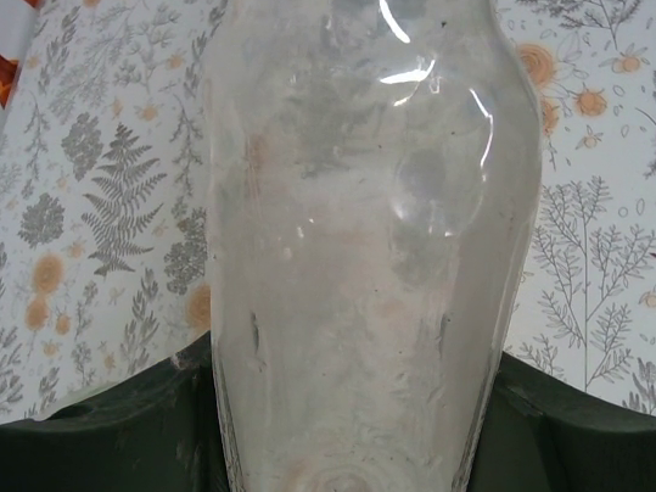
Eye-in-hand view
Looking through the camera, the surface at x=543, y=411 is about 0.072 m away.
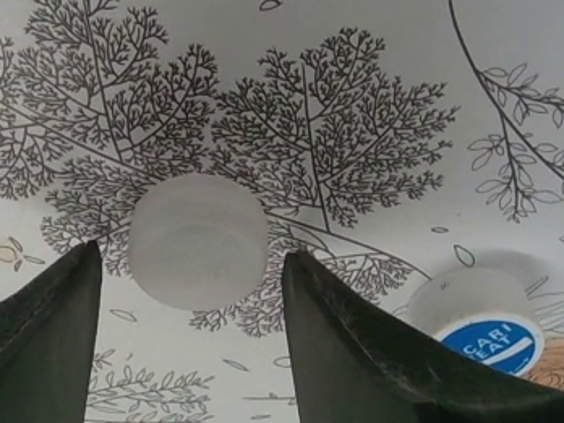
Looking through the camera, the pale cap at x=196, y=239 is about 0.136 m away.
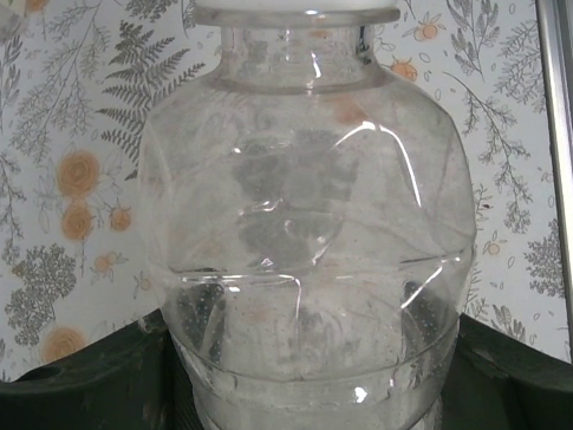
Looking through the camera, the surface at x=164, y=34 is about 0.399 m away.
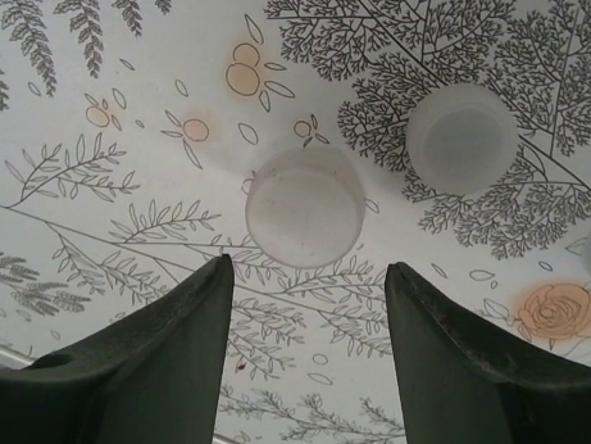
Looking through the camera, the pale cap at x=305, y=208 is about 0.169 m away.
